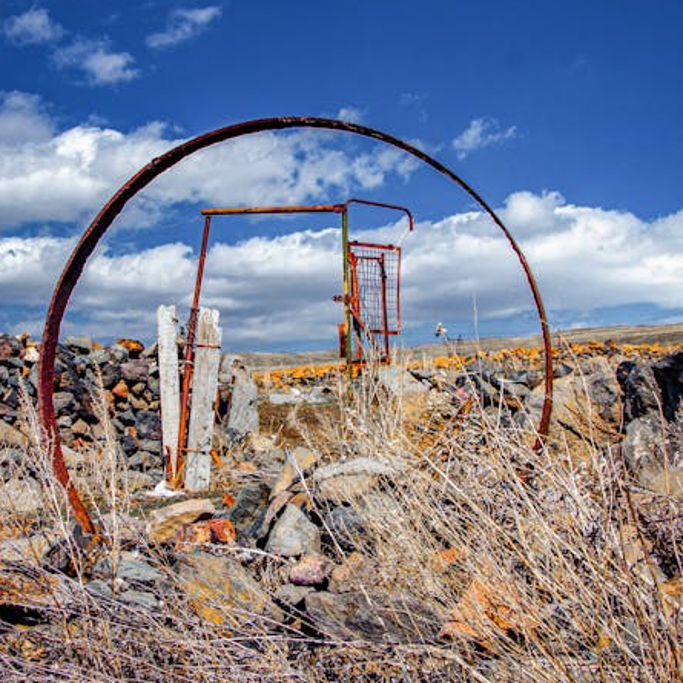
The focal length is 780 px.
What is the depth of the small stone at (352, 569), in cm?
410.5
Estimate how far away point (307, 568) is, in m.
4.211
